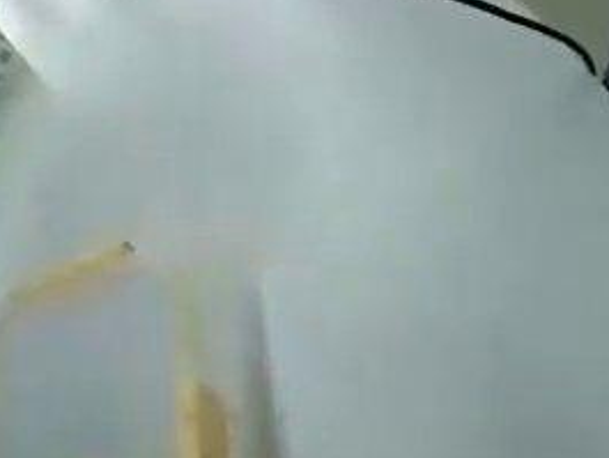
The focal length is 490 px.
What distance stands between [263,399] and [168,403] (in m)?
0.04

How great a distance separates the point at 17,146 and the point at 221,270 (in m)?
0.30

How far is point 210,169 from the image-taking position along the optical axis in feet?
0.92

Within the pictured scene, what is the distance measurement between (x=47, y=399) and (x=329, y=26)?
0.970 feet

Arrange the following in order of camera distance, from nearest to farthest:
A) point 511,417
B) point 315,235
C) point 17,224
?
point 511,417 → point 315,235 → point 17,224

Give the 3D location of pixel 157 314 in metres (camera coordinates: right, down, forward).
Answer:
(-0.073, 0.043, 0.232)

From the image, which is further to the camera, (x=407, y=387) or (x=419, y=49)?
(x=419, y=49)

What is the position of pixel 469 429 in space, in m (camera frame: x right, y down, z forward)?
(0.065, 0.070, 0.161)

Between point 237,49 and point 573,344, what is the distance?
0.958ft

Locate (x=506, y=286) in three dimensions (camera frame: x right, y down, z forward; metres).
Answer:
(0.084, 0.021, 0.185)

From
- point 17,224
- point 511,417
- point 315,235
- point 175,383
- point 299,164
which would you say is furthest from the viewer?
point 17,224

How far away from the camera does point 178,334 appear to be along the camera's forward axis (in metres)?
0.22

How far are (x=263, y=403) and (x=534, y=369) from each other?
11.1 cm

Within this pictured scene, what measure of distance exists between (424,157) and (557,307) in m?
0.10

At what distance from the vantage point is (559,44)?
24.2 cm

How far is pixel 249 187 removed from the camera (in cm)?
26.2

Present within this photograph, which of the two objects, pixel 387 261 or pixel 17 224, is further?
pixel 17 224

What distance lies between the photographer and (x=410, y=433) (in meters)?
0.17

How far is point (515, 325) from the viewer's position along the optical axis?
176mm

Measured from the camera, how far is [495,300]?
185 millimetres

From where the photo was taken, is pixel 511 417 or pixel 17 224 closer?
pixel 511 417

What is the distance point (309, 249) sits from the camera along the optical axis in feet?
0.75

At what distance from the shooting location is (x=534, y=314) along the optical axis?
0.576 feet
